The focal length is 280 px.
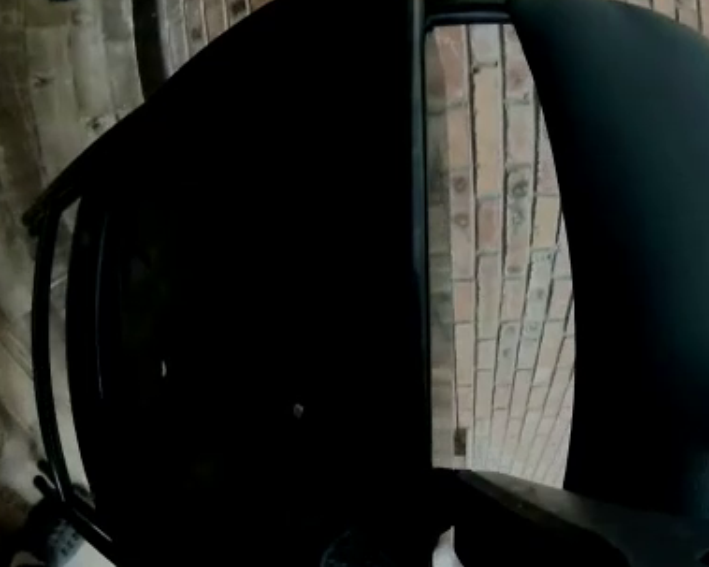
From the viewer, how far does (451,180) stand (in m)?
0.516

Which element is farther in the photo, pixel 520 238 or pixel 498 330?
pixel 498 330

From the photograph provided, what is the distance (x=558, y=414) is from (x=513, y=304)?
1.617 feet

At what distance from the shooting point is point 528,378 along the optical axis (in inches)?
26.28

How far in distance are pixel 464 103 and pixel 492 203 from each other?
0.629ft

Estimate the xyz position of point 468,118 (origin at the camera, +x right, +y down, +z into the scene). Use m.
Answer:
(0.185, -0.305, 0.457)

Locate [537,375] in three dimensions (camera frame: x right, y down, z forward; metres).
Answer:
(0.509, 0.252, 0.652)

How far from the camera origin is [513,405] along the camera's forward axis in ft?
2.402

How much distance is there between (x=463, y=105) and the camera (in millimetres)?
451

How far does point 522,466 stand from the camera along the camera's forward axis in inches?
34.73

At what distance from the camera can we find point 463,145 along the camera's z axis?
1.578 ft

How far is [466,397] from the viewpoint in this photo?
77.0 centimetres

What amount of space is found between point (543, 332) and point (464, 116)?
52.4cm

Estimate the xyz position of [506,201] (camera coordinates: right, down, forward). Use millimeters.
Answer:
(284, -172, 498)

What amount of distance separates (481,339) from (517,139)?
0.471 metres

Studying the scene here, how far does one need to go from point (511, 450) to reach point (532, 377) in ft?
1.406

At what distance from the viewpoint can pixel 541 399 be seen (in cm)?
68.9

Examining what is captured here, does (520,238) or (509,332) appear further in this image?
(509,332)

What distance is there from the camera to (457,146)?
48.6cm

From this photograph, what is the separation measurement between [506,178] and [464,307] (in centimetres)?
30.5
